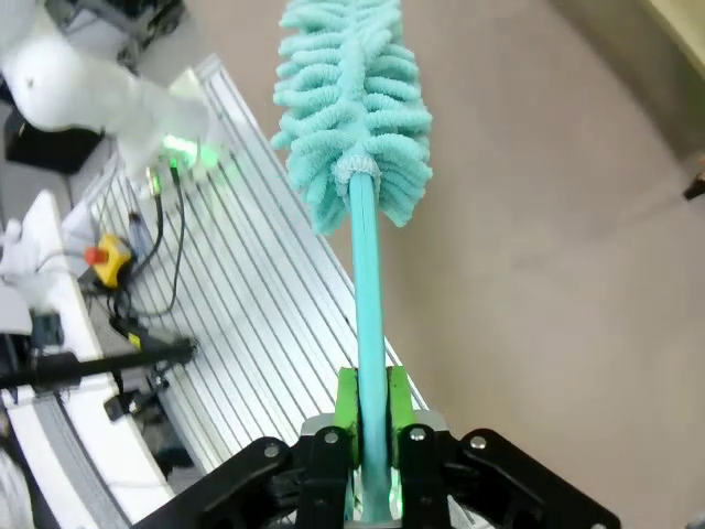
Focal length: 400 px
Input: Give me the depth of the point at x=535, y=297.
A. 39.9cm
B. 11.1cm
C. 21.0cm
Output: A. 39.9cm
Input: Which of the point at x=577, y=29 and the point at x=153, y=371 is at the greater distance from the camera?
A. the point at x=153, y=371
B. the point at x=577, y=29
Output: A. the point at x=153, y=371
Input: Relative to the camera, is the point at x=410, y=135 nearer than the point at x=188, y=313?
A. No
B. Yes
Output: B. Yes
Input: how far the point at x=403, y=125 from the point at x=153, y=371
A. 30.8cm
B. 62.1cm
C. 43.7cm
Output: B. 62.1cm
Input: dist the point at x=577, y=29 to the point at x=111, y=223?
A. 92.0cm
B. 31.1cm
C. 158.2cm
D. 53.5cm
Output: A. 92.0cm
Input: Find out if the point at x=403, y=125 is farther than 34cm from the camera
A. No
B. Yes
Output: A. No
